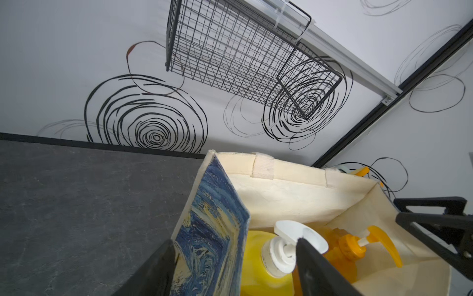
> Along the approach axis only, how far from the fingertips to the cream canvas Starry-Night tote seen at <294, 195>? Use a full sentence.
The forward distance from the fingertips along the gripper's axis to the cream canvas Starry-Night tote seen at <294, 195> is 0.15 metres.
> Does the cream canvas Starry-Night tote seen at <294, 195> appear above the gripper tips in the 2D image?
Yes.
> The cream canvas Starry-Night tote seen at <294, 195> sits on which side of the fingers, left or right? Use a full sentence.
For alignment with the cream canvas Starry-Night tote seen at <294, 195>, the direction of travel is right.
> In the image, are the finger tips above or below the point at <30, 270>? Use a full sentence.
The finger tips appear above the point at <30, 270> in the image.
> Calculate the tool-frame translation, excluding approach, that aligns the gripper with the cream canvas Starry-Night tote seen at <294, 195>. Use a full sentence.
In the end effector's frame, pointing the fingers straight at the cream canvas Starry-Night tote seen at <294, 195> calls for a shift of 0.10 metres right and 0.09 metres down.
